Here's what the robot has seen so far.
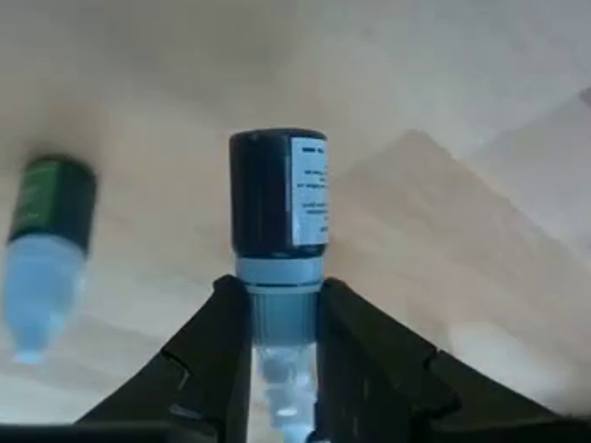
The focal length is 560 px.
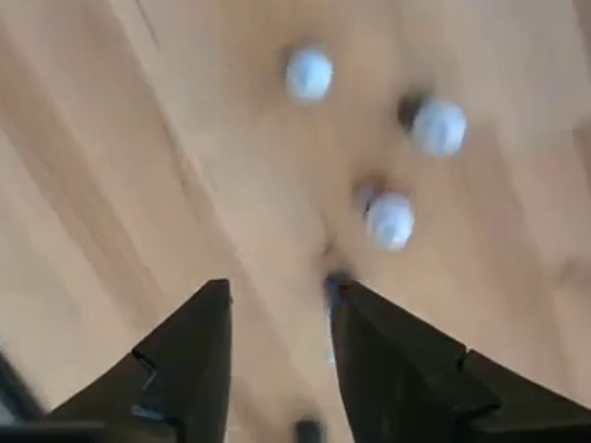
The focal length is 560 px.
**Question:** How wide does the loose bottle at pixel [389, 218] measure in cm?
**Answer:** 2.0 cm, roughly.

